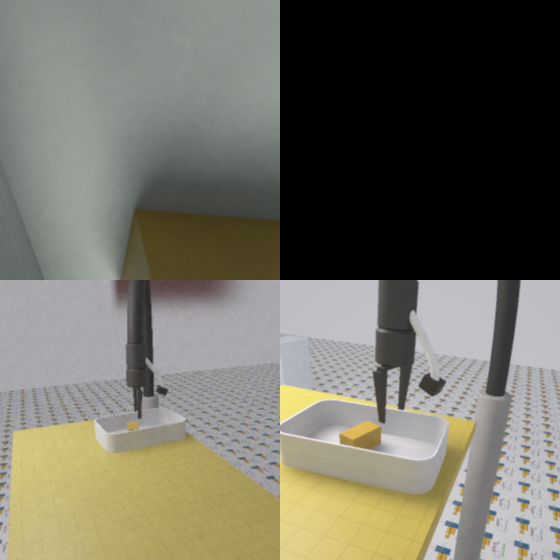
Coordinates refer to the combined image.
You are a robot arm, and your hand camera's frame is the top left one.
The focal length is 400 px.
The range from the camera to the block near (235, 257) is 5.0 in.
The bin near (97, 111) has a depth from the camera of 4.9 in.
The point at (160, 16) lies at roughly 4.5 in from the camera.
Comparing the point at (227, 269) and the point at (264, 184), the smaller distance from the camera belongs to the point at (227, 269).
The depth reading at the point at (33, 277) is 5.3 in.
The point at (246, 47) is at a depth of 4.8 in.
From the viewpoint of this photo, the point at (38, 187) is 5.2 in away.
